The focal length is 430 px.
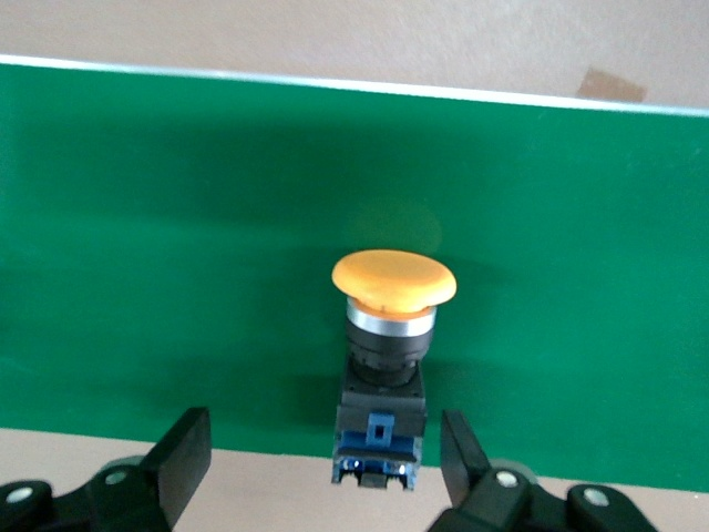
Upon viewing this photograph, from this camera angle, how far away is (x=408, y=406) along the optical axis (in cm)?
13.9

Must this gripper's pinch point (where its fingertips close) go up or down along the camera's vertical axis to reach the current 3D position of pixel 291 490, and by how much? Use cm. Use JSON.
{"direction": "down", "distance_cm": 9.2}

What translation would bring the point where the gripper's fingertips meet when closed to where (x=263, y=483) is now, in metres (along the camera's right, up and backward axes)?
(-0.053, -0.087, -0.126)

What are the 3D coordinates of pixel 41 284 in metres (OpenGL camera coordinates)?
(-0.118, -0.006, -0.158)

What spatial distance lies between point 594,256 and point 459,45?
107mm

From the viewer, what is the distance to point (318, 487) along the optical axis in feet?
0.947

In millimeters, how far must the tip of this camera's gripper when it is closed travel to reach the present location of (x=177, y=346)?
66

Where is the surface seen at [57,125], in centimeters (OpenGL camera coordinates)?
(-9.7, 4.6, -13.7)

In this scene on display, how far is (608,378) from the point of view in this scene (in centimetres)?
16.2

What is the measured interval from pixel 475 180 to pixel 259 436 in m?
0.133

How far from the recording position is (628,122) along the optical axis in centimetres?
12.8

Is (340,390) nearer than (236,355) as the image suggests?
Yes

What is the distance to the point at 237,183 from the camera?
14.1 cm

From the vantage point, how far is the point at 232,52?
0.624 ft

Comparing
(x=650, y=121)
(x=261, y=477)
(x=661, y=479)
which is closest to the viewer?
(x=650, y=121)

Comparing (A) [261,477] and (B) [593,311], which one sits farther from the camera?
(A) [261,477]

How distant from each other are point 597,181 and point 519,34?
0.284 ft

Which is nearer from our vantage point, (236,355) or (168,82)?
(168,82)

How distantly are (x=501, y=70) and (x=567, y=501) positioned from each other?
0.168 metres

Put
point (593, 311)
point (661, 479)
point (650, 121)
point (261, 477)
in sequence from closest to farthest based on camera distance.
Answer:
point (650, 121) < point (593, 311) < point (661, 479) < point (261, 477)

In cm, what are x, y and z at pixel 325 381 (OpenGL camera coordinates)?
(-1.3, -4.5, -16.8)

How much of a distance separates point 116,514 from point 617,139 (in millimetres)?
167

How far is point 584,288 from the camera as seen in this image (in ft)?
0.490

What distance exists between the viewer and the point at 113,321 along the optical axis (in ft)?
0.534

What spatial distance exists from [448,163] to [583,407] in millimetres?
111

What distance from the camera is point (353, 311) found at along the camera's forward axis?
139 mm

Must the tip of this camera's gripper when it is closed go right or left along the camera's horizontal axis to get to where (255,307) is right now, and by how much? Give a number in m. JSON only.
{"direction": "left", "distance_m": 0.027}
